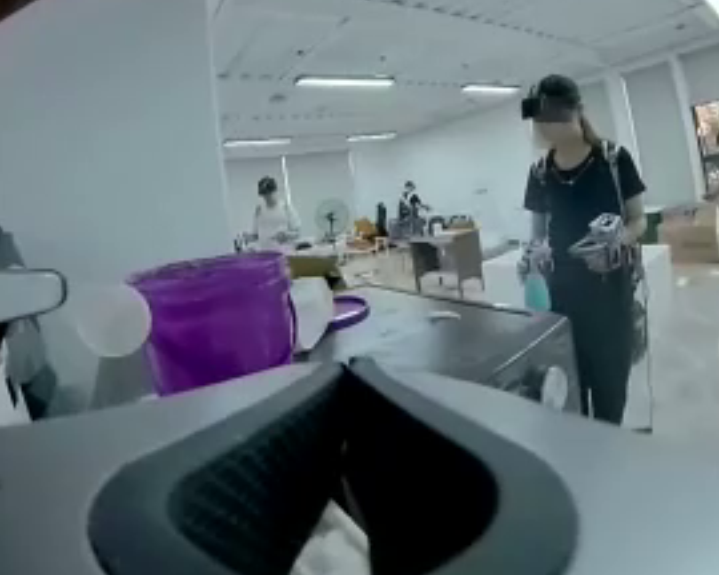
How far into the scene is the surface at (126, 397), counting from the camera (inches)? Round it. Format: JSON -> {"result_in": 19}
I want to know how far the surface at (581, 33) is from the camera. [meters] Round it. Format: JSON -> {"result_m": 3.55}
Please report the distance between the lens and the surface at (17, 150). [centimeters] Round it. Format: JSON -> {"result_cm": 119}
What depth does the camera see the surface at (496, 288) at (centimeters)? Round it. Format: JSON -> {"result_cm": 365}
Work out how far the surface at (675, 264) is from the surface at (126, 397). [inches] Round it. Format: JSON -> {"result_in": 204}
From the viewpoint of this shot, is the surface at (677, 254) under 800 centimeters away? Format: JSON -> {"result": true}
